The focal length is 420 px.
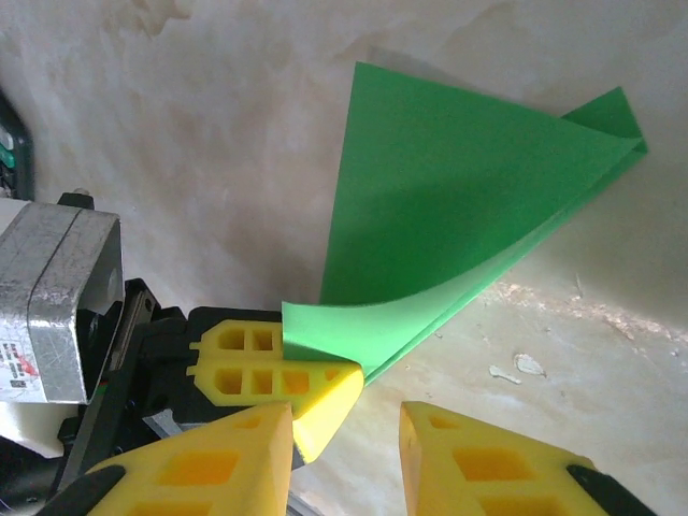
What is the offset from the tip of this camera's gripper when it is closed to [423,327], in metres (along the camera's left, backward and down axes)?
(-0.027, -0.053, -0.013)

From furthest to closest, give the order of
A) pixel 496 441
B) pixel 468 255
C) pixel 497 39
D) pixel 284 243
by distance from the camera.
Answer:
pixel 284 243 > pixel 468 255 > pixel 497 39 > pixel 496 441

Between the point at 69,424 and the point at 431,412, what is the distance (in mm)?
128

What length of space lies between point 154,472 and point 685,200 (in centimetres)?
11.8

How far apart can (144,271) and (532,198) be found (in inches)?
10.30

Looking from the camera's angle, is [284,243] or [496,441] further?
[284,243]

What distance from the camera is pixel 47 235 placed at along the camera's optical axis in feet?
0.354

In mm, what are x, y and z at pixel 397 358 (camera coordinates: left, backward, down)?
(-20, -160, 36)

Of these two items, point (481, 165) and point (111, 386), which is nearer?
point (481, 165)

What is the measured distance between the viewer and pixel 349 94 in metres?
0.139

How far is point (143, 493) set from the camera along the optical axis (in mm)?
58

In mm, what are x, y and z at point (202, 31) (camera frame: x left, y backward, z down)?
(59, -174, -96)

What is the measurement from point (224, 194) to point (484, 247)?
0.422 feet

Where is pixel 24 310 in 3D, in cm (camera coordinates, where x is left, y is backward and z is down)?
(7.4, -9.7, 1.1)

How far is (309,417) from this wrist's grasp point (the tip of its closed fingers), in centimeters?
5.8

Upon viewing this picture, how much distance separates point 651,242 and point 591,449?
0.223 ft

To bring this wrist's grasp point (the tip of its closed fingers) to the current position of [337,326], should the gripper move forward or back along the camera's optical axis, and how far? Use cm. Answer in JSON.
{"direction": "forward", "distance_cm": 5.1}

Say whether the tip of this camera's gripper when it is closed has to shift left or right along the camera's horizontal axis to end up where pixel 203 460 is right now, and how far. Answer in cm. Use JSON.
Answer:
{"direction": "left", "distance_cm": 2.4}

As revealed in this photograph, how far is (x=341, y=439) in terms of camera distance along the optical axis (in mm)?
210

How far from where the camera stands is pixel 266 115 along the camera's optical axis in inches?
6.59

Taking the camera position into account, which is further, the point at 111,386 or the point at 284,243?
the point at 284,243

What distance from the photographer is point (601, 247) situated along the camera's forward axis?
107mm

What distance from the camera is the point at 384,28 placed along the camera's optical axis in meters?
0.124

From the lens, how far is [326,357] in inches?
6.31

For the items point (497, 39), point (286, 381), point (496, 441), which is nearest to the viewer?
point (496, 441)

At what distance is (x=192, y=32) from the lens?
0.584 feet

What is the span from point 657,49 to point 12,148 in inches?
16.98
